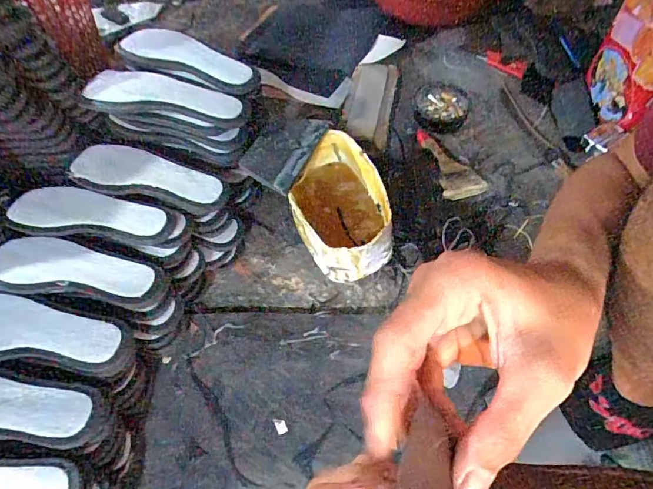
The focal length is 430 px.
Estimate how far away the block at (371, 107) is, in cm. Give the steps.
Edges: (393, 65), (378, 149)
True span ≈ 15.6 cm
Span in pixels = sqrt((393 - 378)^2 + (149 - 65)^2) = 85 px
Depth = focal length * true span / span in pixels = 430 * 15.6 / 85 = 78.9 cm
